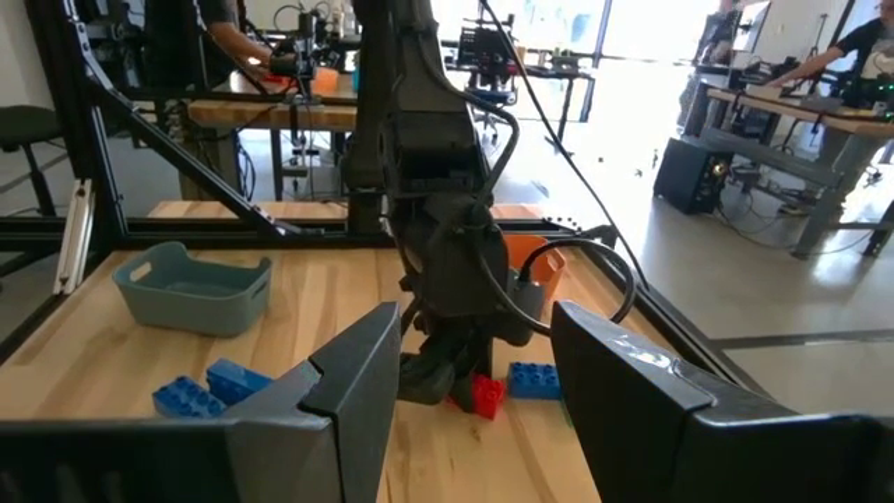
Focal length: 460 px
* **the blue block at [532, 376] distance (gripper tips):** 37.3 cm.
